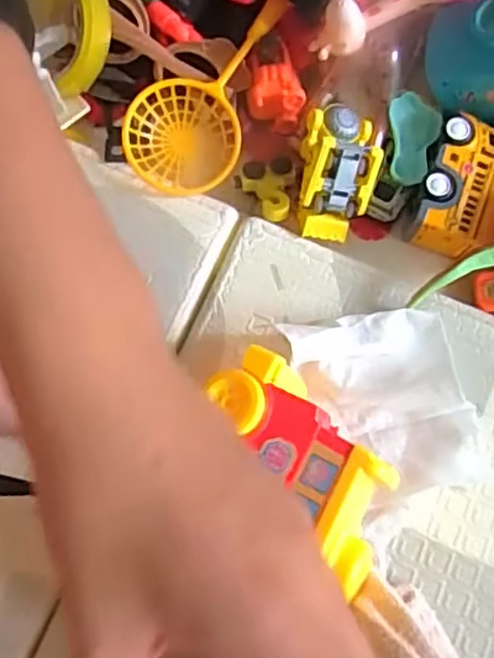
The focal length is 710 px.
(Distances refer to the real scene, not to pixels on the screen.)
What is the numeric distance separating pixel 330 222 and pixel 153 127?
0.137 m

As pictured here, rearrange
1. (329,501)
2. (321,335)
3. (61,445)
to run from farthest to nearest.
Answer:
(321,335) → (329,501) → (61,445)

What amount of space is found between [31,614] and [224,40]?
37.9 cm

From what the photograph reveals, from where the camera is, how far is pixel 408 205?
472 mm

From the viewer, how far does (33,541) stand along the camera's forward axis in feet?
1.437

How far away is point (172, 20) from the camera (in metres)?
0.474

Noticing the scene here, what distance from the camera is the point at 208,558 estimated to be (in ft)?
0.609

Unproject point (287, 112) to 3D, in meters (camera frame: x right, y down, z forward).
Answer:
(0.027, -0.148, 0.472)

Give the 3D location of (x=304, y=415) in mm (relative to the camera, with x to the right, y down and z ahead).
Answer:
(30, 44, 368)

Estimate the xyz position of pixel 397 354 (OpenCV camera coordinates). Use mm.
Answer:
(92, 16, 428)

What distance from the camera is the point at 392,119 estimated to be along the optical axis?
461mm

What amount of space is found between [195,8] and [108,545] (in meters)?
0.406

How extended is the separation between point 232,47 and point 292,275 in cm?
16.4

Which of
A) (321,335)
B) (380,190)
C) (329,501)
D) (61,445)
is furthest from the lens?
(380,190)

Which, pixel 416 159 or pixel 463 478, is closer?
pixel 463 478

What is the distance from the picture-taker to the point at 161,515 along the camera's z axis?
0.186m

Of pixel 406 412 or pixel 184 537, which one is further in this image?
pixel 406 412

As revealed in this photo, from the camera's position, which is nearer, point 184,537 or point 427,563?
point 184,537

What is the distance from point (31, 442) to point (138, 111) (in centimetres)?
33.7

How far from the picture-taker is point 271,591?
18.5 centimetres

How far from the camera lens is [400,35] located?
46.1 centimetres

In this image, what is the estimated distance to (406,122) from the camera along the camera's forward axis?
1.538ft
